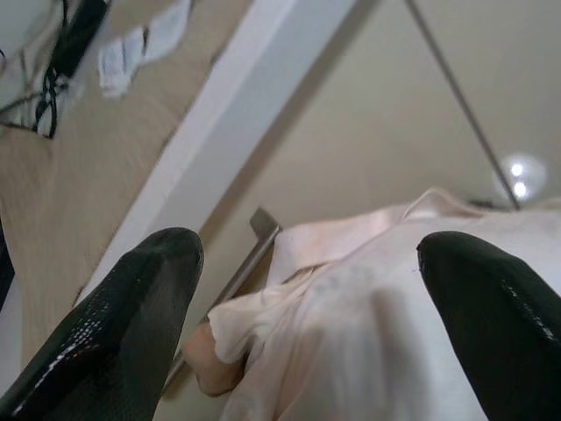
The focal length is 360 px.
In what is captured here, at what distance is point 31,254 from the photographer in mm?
387

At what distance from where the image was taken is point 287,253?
10.64 inches

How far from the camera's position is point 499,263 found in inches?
2.94

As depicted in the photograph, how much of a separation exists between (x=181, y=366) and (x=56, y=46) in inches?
21.63

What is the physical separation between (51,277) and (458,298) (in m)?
0.372

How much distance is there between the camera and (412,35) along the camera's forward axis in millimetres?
273

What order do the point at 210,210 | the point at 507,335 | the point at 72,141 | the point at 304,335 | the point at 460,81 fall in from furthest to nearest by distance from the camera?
the point at 72,141 > the point at 460,81 > the point at 210,210 > the point at 304,335 > the point at 507,335

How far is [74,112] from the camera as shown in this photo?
0.489 meters

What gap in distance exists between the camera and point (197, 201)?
0.826ft

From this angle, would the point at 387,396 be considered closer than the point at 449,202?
Yes

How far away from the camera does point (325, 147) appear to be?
11.56 inches

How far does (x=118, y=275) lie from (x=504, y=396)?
80 millimetres

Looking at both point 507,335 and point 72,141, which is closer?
point 507,335

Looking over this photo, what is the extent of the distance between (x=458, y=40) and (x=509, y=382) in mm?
312

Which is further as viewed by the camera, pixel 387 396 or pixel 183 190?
pixel 183 190

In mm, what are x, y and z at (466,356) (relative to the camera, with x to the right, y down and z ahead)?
(43, 34, 82)

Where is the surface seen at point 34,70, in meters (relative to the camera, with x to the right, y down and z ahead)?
(-0.425, -0.240, 0.595)

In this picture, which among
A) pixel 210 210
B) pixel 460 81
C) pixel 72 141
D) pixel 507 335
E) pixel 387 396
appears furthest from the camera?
pixel 72 141

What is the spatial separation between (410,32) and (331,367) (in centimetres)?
24.6

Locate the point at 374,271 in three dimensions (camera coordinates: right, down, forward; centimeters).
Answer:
(5.1, 3.4, 20.1)

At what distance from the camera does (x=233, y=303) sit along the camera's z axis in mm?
285

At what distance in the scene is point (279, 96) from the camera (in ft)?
0.768
